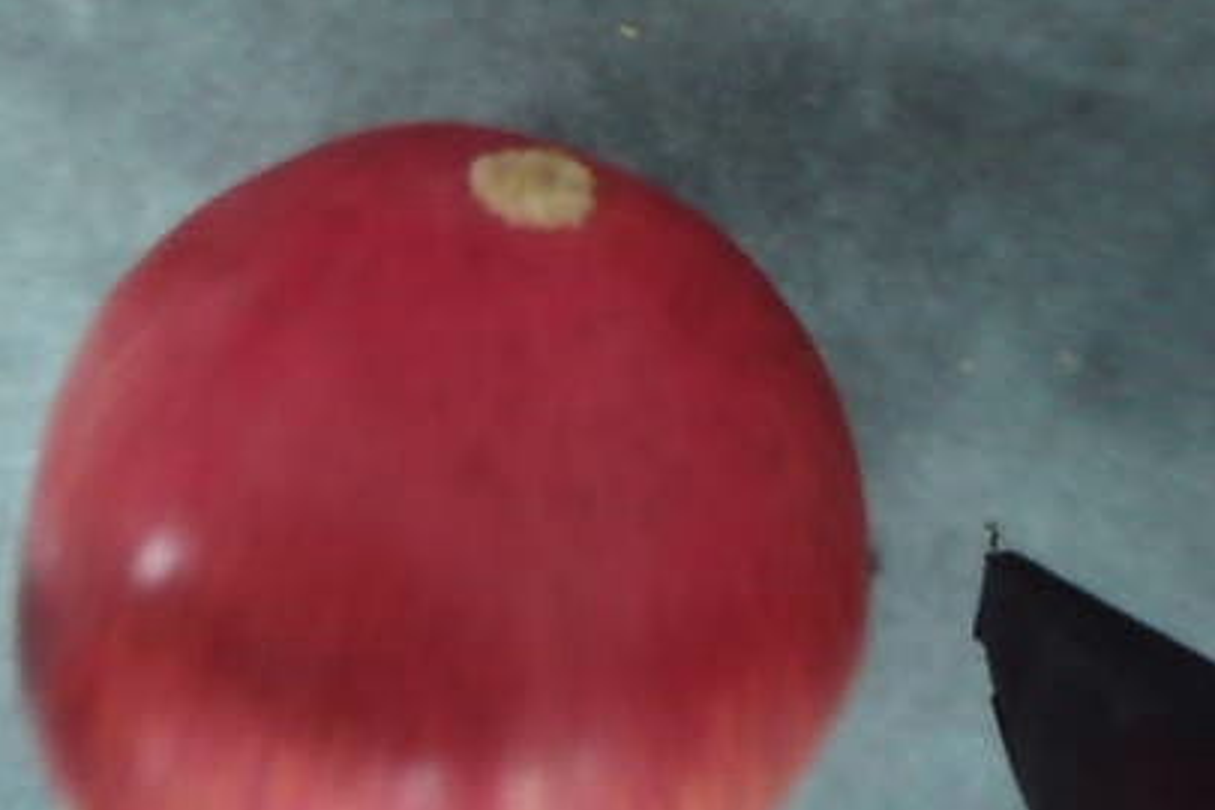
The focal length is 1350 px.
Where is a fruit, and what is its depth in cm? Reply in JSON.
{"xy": [442, 589], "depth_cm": 10.3}
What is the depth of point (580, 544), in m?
0.105
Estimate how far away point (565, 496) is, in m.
0.107
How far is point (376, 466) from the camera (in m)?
0.106
